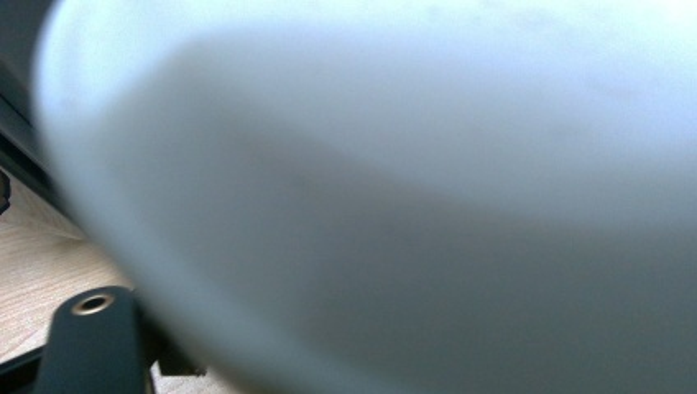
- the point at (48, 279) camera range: 13 cm
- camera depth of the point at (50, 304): 12 cm
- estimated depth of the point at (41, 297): 12 cm
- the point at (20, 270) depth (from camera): 13 cm
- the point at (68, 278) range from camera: 13 cm
